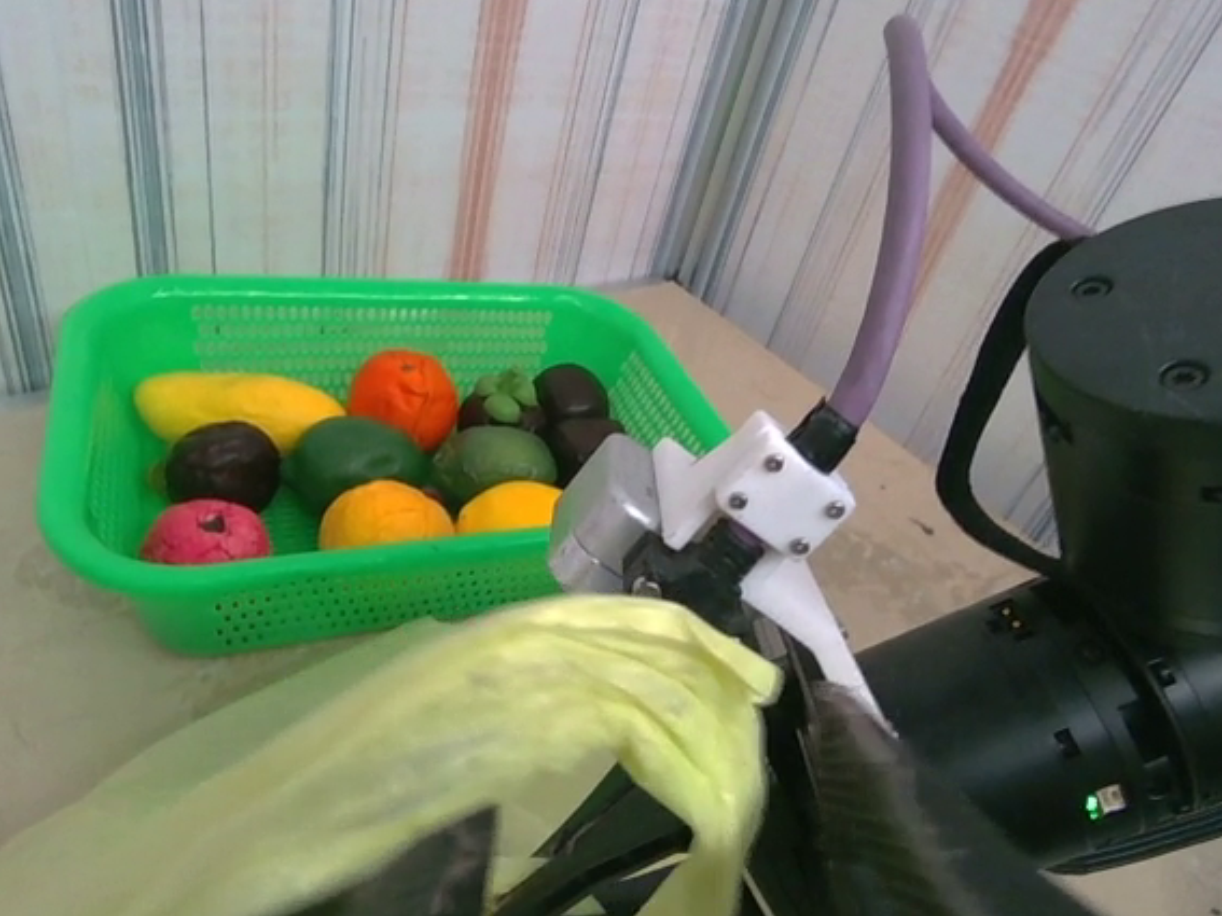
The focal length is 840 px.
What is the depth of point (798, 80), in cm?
83.6
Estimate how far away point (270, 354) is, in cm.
56.3
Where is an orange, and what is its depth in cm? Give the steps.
Pixel: (382, 509)
Edges: (323, 518), (443, 506)
Size in the image = sqrt((443 - 323)^2 + (518 - 506)^2) = 121 px
Real size: about 6.4 cm
Depth = focal length * real size / size in the image = 840 * 6.4 / 121 = 44.4 cm
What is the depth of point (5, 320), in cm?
54.4
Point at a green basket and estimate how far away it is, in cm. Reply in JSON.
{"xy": [307, 330], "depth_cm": 56.7}
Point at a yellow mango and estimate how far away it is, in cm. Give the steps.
Pixel: (177, 401)
Edges: (134, 398), (324, 419)
Size in the image = sqrt((324 - 134)^2 + (419 - 398)^2) = 191 px
Real size: about 11.3 cm
Depth = focal length * real size / size in the image = 840 * 11.3 / 191 = 49.7 cm
